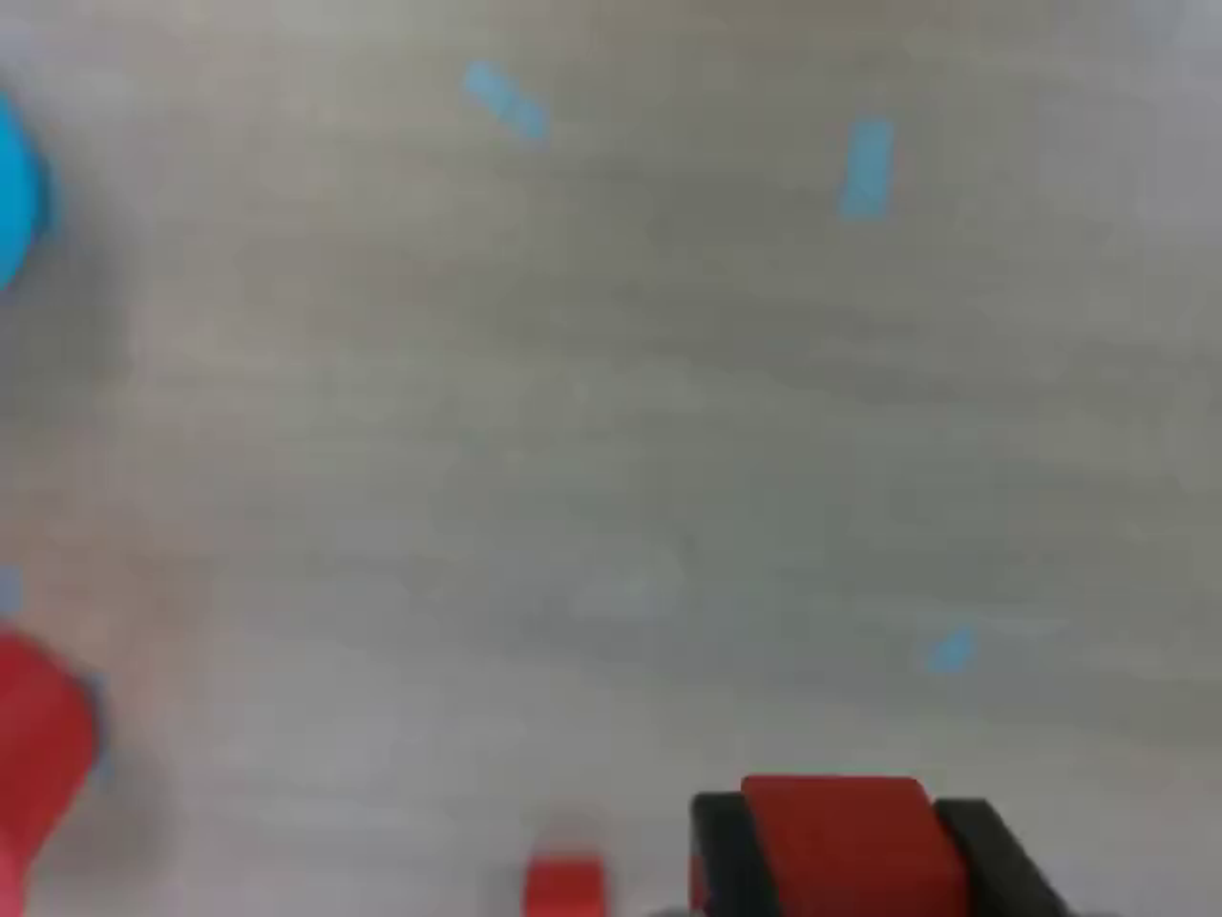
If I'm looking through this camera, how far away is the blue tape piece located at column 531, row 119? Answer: The camera sees the blue tape piece located at column 531, row 119 at a depth of 29.5 cm.
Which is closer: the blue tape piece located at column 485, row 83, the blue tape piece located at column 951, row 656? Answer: In the depth comparison of the blue tape piece located at column 485, row 83 and the blue tape piece located at column 951, row 656, the closer one is the blue tape piece located at column 485, row 83.
